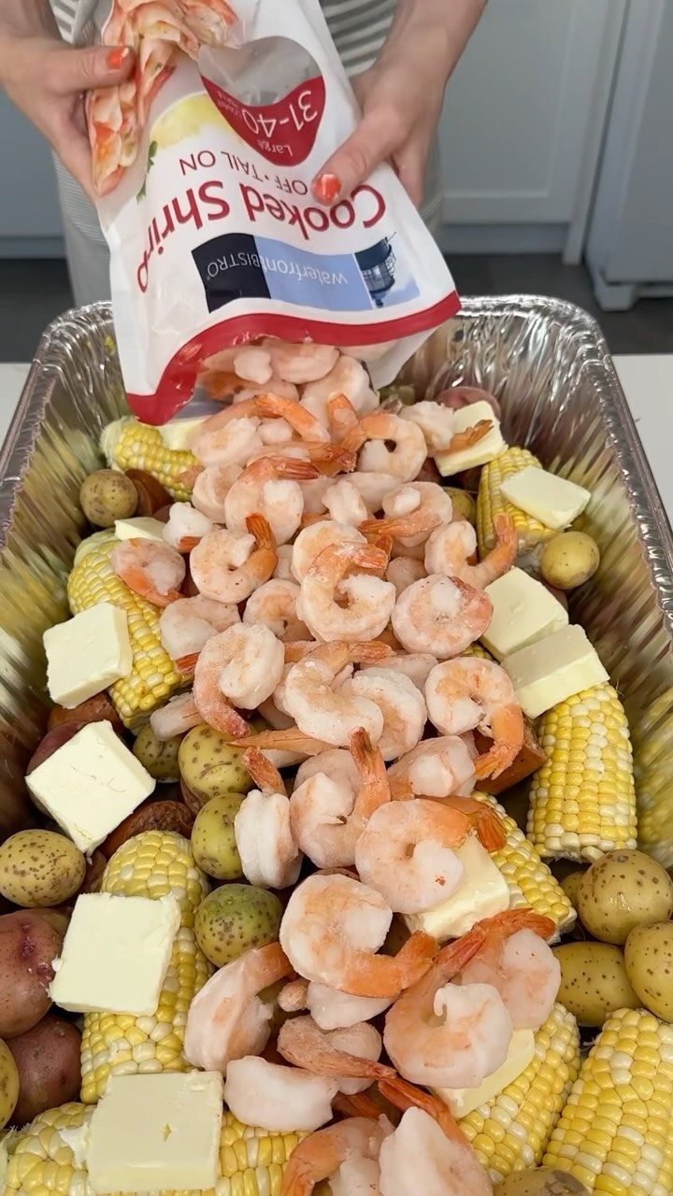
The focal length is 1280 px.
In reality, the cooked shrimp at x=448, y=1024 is fifty-four millimetres wide.
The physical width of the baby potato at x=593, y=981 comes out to thirty millimetres.
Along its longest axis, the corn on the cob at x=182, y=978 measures one hundred two millimetres.
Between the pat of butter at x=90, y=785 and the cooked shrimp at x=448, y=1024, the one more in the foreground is the cooked shrimp.
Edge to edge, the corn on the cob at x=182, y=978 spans forty-six millimetres.
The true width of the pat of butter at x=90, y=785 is thirty-nine millimetres.
